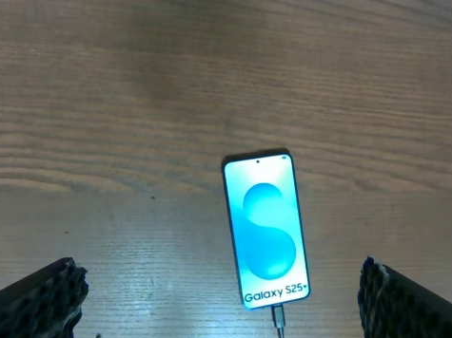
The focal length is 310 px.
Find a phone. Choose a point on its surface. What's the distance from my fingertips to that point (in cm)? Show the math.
Where the fingertips would meet: at (221, 280), depth ≈ 9.5 cm
Phone: at (264, 210), depth ≈ 31.9 cm
Forward = object depth - fingertip depth = 31.9 - 9.5 = 22.4 cm
Right of the fingertips ≈ 4.1 cm
Down from the fingertips ≈ 0.6 cm
Total distance = √(forward² + right² + down²) = √(22.4² + 4.1² + 0.6²) = 22.8 cm
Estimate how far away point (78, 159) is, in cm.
30.1
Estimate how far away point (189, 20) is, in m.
0.317
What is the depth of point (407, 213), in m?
0.355
